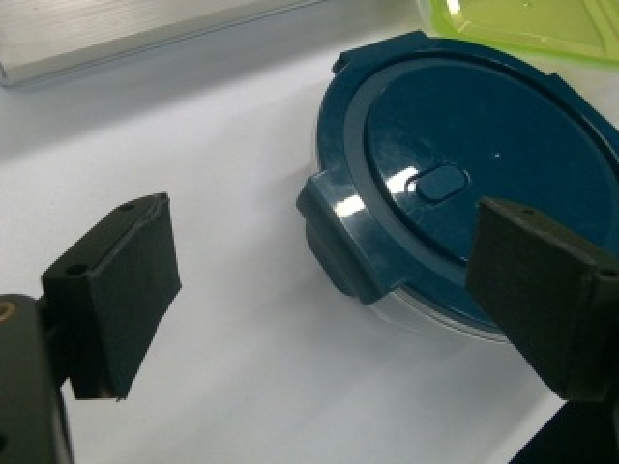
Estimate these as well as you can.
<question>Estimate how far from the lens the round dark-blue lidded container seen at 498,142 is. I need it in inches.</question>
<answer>7.1 in</answer>
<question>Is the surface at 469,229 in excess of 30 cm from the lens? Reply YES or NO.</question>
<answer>NO</answer>
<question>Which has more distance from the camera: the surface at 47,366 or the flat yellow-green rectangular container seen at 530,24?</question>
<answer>The flat yellow-green rectangular container seen at 530,24</answer>
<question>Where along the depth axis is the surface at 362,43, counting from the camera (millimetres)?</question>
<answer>302 mm</answer>
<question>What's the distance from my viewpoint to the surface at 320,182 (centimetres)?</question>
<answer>15.2 cm</answer>
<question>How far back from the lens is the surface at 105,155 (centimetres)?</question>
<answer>21.4 cm</answer>
